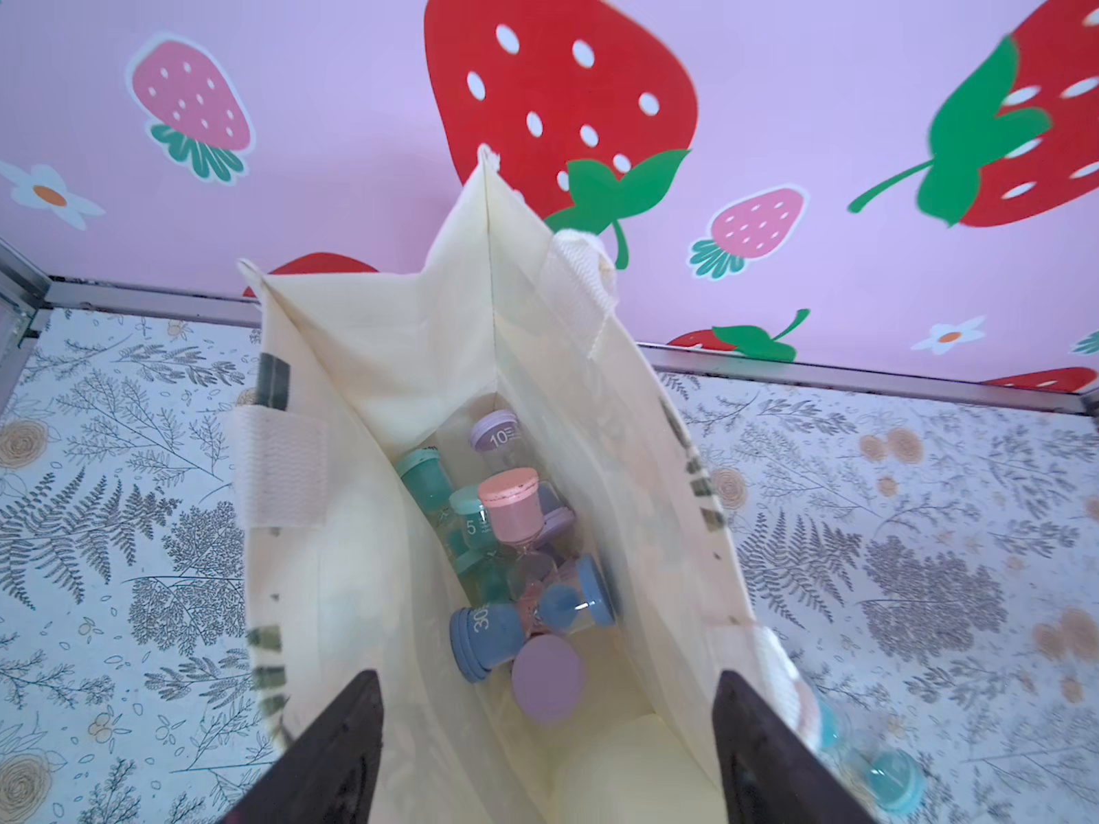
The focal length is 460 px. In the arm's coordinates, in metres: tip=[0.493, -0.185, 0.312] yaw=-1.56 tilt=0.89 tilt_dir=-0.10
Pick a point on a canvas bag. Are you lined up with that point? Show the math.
Canvas bag: pixel (384, 350)
Going straight down, the gripper lands at: (504, 659)
Error right in the image: about -0.068 m
Error up in the image: about 0.124 m
Image right, in the arm's axes = (cos(yaw), sin(yaw)) = (cos(-1.56), sin(-1.56)) = (0.011, -1.000)
Image up, in the arm's axes = (-sin(yaw), cos(yaw)) = (1.000, 0.011)
Move = error right * image right + error up * image up = -0.068 * (0.011, -1.000) + 0.124 * (1.000, 0.011) = (0.123, 0.069) m
Goal = tip + move = (0.493, -0.185) + (0.123, 0.069) = (0.616, -0.116) m
Distance to move = sqrt(0.123^2 + 0.069^2) = 0.141 m
Lined up (within 0.02 m)? 0.141 >= 0.02, so no
